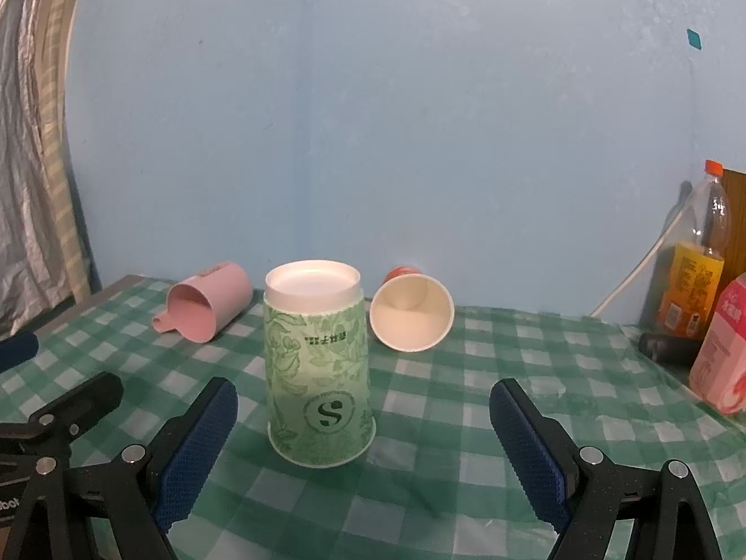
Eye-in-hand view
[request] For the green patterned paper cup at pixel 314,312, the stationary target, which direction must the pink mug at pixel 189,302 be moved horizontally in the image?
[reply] right
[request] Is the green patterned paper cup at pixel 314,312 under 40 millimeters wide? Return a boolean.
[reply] false
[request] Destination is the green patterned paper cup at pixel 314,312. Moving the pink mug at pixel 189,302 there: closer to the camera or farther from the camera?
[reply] closer
